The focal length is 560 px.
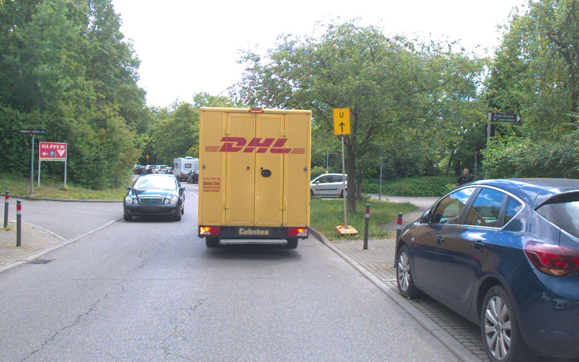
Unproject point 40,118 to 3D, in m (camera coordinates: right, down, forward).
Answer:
(-11.70, -2.80, 25.88)

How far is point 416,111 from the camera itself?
16.2m

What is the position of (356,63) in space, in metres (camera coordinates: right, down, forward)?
(2.11, -3.54, 17.60)

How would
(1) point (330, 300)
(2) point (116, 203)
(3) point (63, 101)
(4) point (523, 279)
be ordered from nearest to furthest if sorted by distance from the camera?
1. (4) point (523, 279)
2. (1) point (330, 300)
3. (2) point (116, 203)
4. (3) point (63, 101)

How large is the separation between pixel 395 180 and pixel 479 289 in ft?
121

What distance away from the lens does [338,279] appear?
8.23 meters

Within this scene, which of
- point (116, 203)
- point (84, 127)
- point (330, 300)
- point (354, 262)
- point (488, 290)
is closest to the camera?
point (488, 290)

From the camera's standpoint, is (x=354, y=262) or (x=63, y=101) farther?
(x=63, y=101)

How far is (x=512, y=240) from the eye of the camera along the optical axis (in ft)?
14.7

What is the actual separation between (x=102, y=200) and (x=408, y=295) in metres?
21.1

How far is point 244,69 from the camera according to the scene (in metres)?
17.5

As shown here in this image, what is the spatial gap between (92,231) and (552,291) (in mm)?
12184

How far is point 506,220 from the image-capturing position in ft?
15.4

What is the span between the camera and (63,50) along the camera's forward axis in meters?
28.3

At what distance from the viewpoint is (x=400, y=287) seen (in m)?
7.61

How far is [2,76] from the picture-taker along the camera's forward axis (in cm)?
2571

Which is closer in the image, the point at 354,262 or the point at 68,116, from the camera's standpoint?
the point at 354,262

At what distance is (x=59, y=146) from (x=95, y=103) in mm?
6792

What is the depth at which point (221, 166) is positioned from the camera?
10.1 meters

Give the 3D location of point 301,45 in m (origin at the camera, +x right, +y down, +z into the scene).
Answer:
(0.34, -3.80, 16.40)

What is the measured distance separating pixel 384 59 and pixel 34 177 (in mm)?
17682

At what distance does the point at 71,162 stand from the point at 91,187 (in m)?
1.92

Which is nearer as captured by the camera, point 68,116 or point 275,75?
point 275,75
